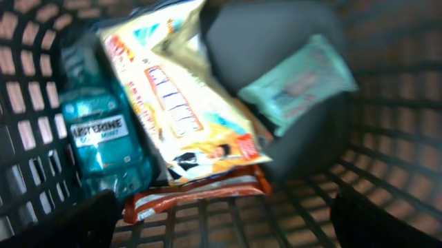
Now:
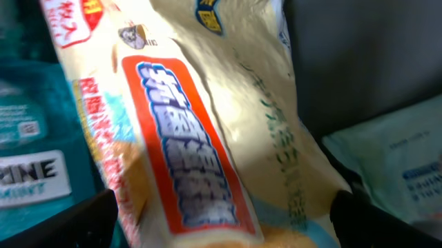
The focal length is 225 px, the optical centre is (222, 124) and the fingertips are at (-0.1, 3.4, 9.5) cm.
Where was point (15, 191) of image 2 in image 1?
[107, 134]
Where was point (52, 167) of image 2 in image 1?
[120, 122]
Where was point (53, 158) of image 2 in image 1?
[120, 118]
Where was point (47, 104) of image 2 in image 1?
[116, 95]
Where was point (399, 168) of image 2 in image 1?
[270, 96]
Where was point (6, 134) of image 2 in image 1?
[103, 108]
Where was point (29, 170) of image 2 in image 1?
[112, 124]
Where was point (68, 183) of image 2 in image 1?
[127, 129]
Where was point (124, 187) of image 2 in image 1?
[151, 121]
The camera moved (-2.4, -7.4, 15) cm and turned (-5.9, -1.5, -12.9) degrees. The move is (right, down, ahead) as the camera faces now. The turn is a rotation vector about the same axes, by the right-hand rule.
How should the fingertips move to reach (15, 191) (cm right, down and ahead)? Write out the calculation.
Same point in image 1: (107, 134)
Lens distortion: small
Corrected for the turn = (107, 134) rotated by (5.9, 1.5, 12.9) degrees = (117, 86)
Disparity in y = 86 - 191 = -105 px
Pixels from centre = 86 - 124 = -38 px
Depth = (focal length · move down - pixels from centre · move ahead) / disparity = (225 · (-7.4) - (-38) · 15) / (-105) = (-1665 - (-570)) / (-105) = -1095 / (-105) = 10.4 cm
Right of the camera ≈ -9.7 cm
Down from the camera ≈ 3.2 cm
From the fingertips = (right, down, depth) - fingertips = (-9.7, 3.2, 10.4) - (-0.1, 3.4, 9.5) = (-9.6, -0.2, 0.9) cm
Would closing now pinch that exact spot? no
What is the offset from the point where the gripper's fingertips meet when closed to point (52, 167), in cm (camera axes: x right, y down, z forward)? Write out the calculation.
Same point in image 1: (120, 122)
Lens distortion: small
Corrected for the turn = (120, 122) rotated by (5.9, 1.5, 12.9) degrees = (131, 77)
Disparity in y = 77 - 167 = -90 px
Pixels from centre = 77 - 124 = -47 px
Depth = (focal length · move down - pixels from centre · move ahead) / disparity = (225 · (-7.4) - (-47) · 15) / (-90) = (-1665 - (-705)) / (-90) = -960 / (-90) = 10.7 cm
Right of the camera = (x - centre x) · depth / focal length = (52 - 222) · 10.7 / 225 = -8.1 cm
Down from the camera = (y - centre y) · depth / focal length = (167 - 124) · 10.7 / 225 = 2.0 cm
From the fingertips = (right, down, depth) - fingertips = (-8.1, 2.0, 10.7) - (-0.1, 3.4, 9.5) = (-8.0, -1.4, 1.2) cm
Would closing now pinch that exact spot? no
